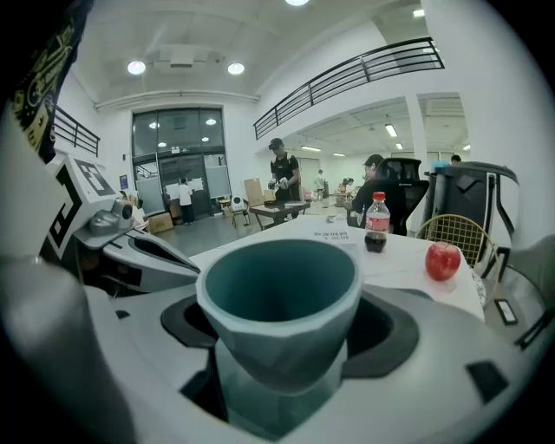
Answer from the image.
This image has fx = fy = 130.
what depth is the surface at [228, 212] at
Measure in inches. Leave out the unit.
179.9
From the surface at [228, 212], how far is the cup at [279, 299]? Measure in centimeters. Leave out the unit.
487.4
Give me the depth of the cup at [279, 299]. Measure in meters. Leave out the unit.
0.100
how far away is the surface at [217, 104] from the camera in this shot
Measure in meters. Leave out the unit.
3.920
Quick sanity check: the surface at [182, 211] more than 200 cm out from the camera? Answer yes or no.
Yes
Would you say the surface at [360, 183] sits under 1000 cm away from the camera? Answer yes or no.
Yes
